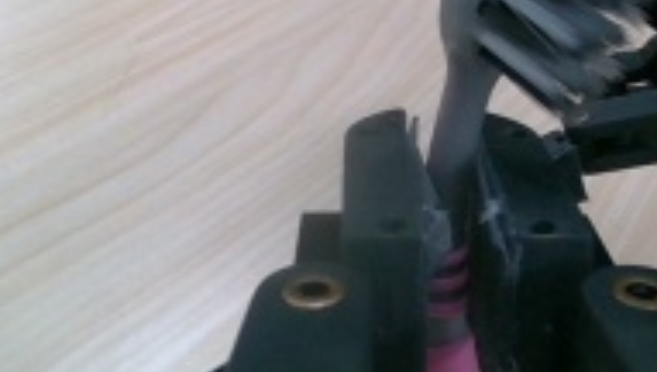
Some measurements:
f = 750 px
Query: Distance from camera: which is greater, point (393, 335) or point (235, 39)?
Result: Point (235, 39), I'd say.
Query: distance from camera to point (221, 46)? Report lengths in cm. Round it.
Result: I'd estimate 37 cm.
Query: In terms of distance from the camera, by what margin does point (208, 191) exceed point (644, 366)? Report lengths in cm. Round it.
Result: 25 cm behind.
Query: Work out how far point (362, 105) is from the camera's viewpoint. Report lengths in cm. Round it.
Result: I'd estimate 37 cm.
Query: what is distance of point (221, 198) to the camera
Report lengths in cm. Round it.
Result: I'd estimate 31 cm.
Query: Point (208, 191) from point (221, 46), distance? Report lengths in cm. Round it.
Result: roughly 9 cm
